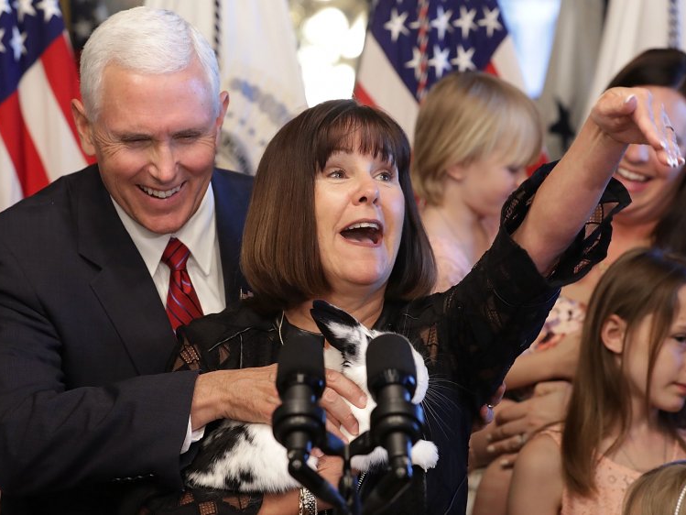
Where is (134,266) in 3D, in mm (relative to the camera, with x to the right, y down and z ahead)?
(-510, 21, 2773)

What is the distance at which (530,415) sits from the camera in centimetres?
328

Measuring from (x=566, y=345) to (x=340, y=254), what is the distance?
1.38m

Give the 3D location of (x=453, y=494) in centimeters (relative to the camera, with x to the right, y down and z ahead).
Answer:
(21, 45, 218)

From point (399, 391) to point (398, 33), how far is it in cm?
311

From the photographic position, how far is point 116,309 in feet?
8.84

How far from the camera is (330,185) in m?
2.27

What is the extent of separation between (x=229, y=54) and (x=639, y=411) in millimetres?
2007

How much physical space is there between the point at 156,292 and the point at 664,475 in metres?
1.24

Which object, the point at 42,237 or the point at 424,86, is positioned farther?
the point at 424,86

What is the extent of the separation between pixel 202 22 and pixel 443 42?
3.14 ft

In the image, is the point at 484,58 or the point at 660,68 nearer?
the point at 660,68

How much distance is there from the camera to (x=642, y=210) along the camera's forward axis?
356 cm

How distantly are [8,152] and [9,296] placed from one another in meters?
1.60

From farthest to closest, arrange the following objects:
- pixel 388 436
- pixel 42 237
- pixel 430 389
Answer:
pixel 42 237, pixel 430 389, pixel 388 436

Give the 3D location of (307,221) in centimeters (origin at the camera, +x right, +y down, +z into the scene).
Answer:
(-7, -7, 227)

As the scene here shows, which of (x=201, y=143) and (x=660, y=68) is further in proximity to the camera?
(x=660, y=68)

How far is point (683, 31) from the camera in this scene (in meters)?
4.40

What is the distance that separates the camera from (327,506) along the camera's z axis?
2086mm

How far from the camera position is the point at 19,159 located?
4.11m

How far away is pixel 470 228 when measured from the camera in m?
3.84

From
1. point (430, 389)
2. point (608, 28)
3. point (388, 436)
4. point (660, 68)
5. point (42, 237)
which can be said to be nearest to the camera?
point (388, 436)

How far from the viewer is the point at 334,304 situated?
2.31 m
